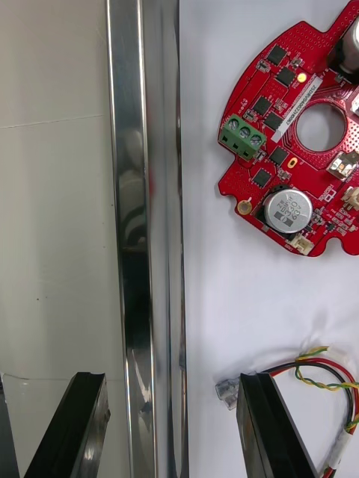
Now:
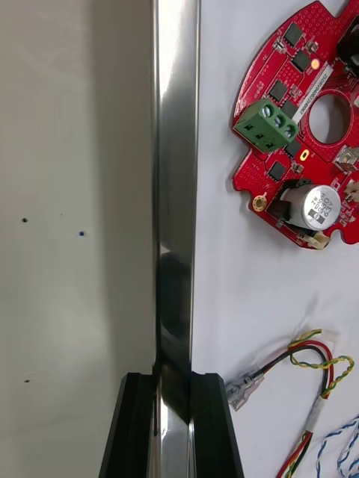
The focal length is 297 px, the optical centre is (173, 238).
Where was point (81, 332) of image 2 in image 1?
out of view
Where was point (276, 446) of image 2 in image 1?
out of view
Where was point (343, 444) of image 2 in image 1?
out of view
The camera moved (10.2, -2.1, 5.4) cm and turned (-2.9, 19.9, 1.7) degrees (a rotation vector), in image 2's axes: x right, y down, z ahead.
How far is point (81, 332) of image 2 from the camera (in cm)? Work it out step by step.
Same point in image 1: out of view, so can't triangulate
Depth ~ 11.4 cm
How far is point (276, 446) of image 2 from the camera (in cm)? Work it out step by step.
Same point in image 1: out of view, so can't triangulate
Depth ~ 18.4 cm
